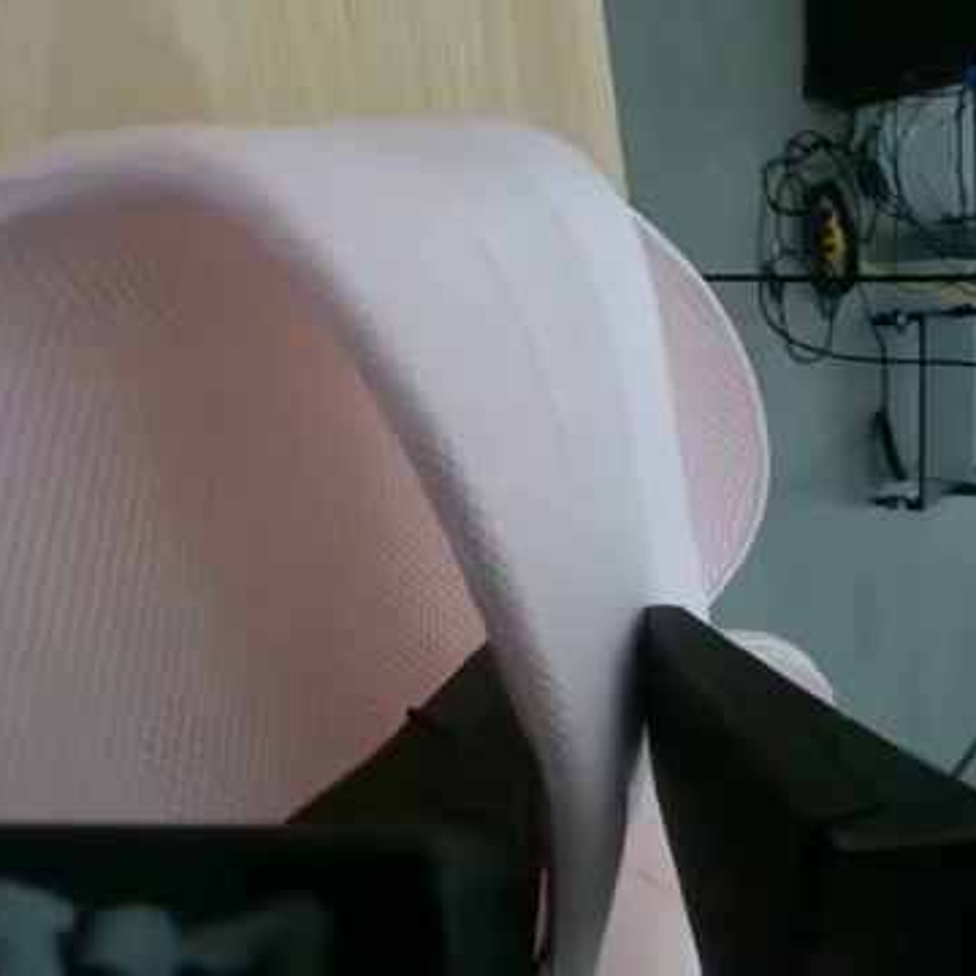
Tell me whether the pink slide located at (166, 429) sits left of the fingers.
yes
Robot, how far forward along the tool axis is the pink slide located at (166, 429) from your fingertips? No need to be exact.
~2 centimetres
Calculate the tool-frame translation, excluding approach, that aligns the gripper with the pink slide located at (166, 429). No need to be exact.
left: 6 centimetres, then up: 2 centimetres
